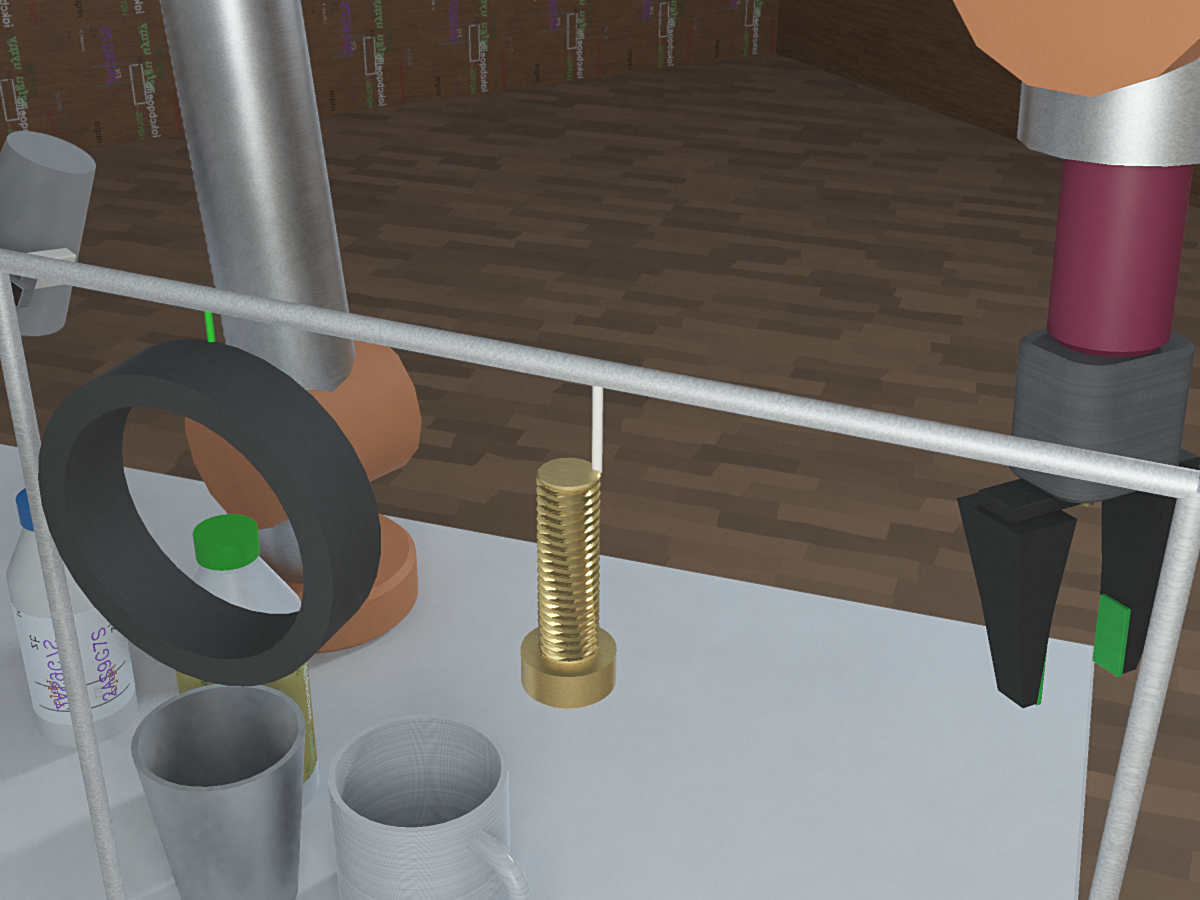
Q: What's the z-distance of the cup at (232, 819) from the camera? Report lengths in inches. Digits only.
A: 25.7
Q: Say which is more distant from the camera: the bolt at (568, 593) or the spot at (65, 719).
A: spot at (65, 719)
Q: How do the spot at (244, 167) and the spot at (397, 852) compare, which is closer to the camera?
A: spot at (397, 852)
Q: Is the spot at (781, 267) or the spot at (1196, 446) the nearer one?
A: spot at (1196, 446)
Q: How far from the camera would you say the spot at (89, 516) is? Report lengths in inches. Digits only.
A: 16.6
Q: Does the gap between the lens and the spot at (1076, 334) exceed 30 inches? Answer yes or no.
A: No.
